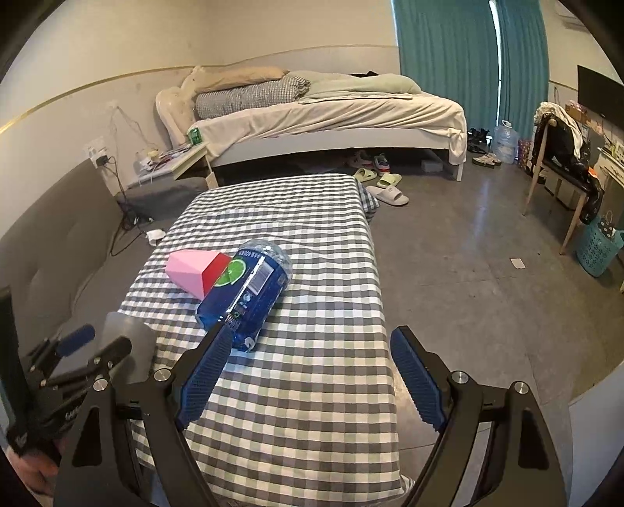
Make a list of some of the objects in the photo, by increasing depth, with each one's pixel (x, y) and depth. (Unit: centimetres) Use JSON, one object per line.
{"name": "bed", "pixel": [307, 416], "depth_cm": 17.8}
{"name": "blue plastic bottle", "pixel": [243, 296], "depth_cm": 21.3}
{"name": "pink box", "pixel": [195, 272], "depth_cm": 25.0}
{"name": "bed", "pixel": [424, 120], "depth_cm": 121.8}
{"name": "green can", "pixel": [194, 136], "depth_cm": 128.0}
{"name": "slipper", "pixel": [390, 195], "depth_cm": 133.6}
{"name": "slipper", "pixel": [387, 180], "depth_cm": 147.7}
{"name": "slipper", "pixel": [362, 174], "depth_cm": 159.8}

